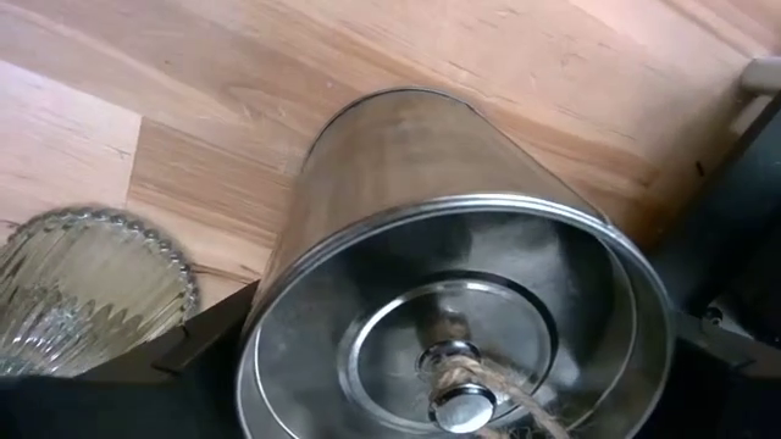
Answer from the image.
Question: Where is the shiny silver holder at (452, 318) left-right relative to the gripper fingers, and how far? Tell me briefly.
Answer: 0.1 cm right or so.

